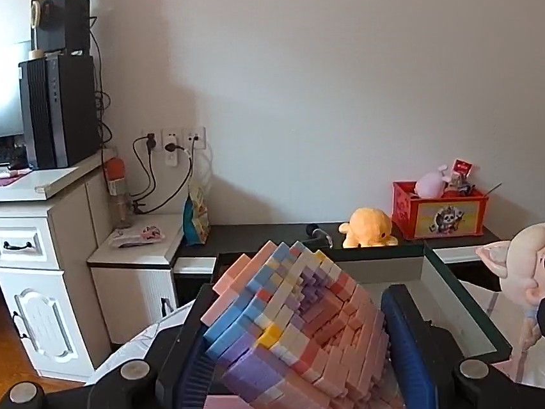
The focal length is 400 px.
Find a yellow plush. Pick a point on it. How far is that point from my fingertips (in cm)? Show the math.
Where the fingertips would meet: at (299, 294), depth ≈ 13.1 cm
Yellow plush: at (368, 228), depth ≈ 127.6 cm
Ahead = object depth - fingertip depth = 127.6 - 13.1 = 114.5 cm
Right of the fingertips ≈ 22.3 cm
Down from the fingertips ≈ 8.6 cm
Straight-line distance = sqrt(ahead^2 + right^2 + down^2) = sqrt(114.5^2 + 22.3^2 + 8.6^2) = 117.0 cm
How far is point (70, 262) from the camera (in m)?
1.04
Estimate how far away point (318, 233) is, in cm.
138.0
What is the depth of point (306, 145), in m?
1.47
